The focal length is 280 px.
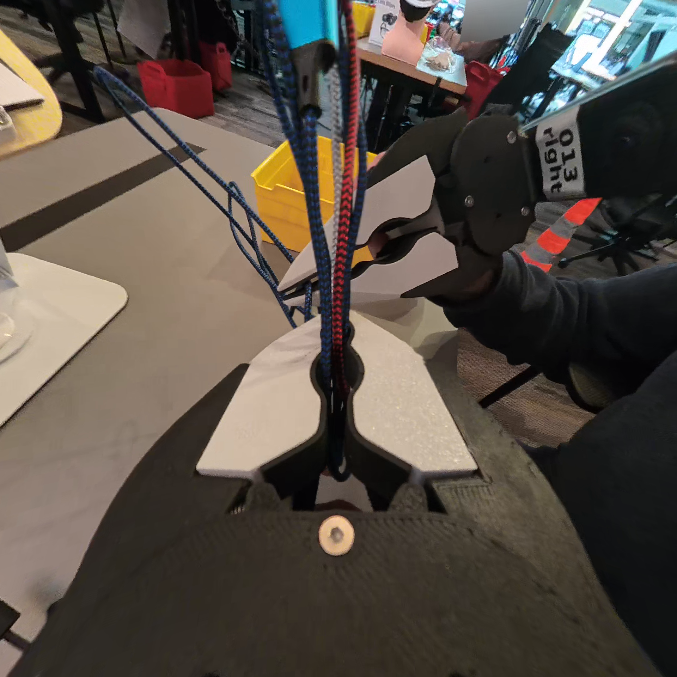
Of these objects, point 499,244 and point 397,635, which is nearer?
point 397,635

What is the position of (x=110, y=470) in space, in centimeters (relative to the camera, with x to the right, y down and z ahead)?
(-19.2, 11.1, 23.8)

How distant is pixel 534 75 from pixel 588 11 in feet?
15.479

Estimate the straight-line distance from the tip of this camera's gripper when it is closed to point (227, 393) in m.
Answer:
0.073

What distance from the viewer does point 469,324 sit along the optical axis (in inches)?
12.56

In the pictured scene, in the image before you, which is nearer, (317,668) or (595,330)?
(317,668)

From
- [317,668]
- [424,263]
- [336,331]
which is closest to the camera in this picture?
[317,668]

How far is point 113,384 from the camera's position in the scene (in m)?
0.279

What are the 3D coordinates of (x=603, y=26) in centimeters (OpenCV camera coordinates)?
(394.7, -464.6, 423.6)

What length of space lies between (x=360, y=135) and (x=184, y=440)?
0.324 feet

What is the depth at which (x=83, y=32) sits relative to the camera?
2842mm

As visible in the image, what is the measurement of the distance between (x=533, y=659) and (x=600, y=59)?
7.233m

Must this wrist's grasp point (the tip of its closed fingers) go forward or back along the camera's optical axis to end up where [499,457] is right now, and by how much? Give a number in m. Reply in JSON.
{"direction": "back", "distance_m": 0.077}

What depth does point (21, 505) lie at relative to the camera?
215 millimetres

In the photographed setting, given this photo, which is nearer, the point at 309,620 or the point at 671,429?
the point at 309,620

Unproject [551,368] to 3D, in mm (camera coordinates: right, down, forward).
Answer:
(277, 39, 370)

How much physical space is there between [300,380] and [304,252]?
8.1cm

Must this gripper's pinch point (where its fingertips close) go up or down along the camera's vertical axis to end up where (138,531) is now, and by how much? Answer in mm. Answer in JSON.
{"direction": "down", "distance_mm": 46}

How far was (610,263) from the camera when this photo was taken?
2319mm

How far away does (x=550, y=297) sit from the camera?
312mm

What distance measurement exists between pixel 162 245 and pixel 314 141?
1.353 ft

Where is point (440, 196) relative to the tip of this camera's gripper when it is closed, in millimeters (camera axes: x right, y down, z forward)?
(59, -71, 21)

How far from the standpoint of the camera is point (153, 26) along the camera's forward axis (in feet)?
7.998

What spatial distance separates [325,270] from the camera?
95 mm

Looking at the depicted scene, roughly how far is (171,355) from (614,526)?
0.432 m

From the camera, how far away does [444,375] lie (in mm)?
89

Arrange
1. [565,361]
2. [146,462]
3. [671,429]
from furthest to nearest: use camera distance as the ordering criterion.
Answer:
1. [565,361]
2. [671,429]
3. [146,462]
